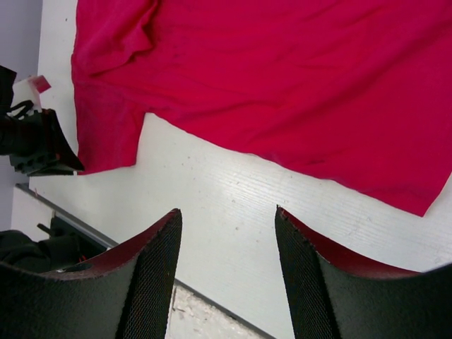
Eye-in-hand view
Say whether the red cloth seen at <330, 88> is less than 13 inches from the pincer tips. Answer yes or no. Yes
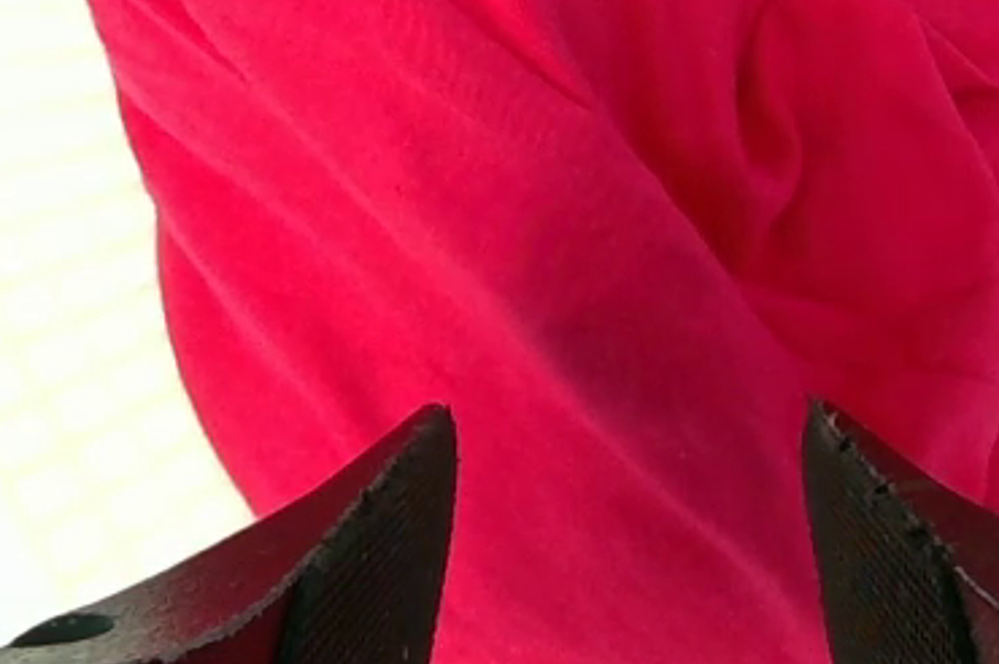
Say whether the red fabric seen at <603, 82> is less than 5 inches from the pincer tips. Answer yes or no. Yes
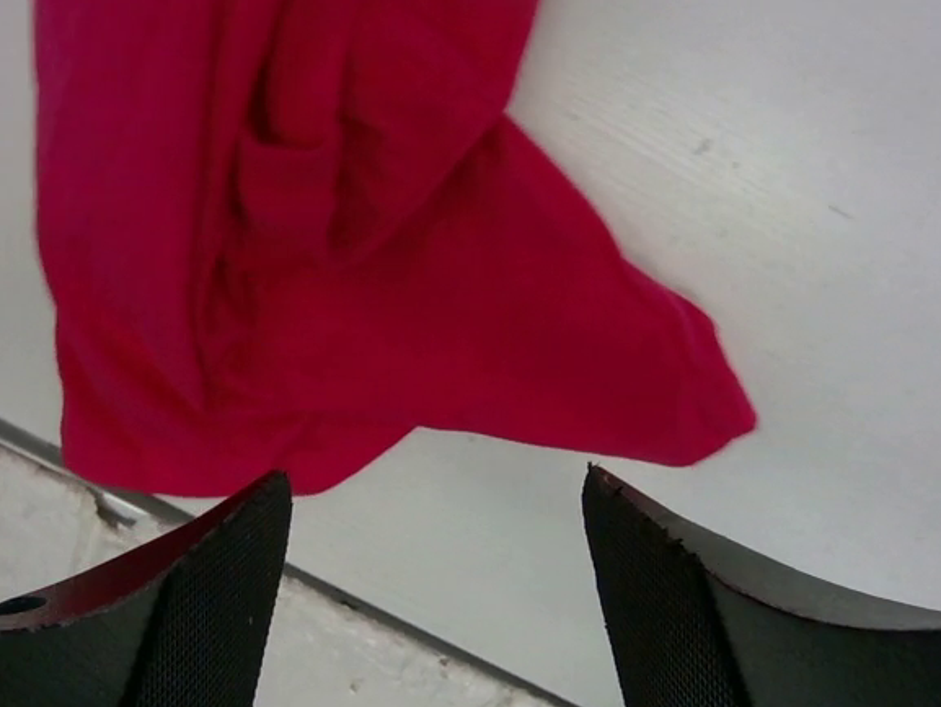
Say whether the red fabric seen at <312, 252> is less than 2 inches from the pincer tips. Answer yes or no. No
